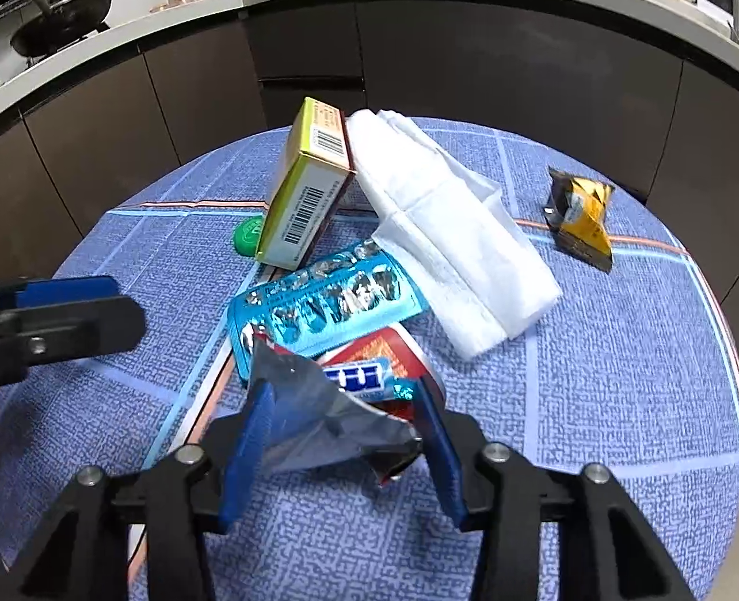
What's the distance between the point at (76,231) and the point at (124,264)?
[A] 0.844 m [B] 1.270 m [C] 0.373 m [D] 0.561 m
D
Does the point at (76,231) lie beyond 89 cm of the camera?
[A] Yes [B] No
B
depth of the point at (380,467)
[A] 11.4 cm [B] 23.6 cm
A
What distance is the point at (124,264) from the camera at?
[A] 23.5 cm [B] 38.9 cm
A
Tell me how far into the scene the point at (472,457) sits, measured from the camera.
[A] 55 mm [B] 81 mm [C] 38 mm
B
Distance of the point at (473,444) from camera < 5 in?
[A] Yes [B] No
A
